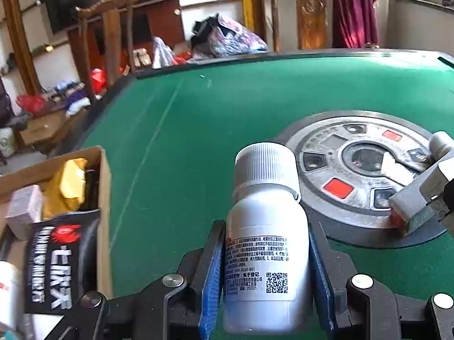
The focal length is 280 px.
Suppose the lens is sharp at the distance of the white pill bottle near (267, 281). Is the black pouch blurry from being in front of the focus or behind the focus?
behind the focus
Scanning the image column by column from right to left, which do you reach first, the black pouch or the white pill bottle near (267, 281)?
the white pill bottle
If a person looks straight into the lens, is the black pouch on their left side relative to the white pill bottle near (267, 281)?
no
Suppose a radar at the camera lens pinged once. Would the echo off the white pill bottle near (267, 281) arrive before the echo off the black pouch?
yes
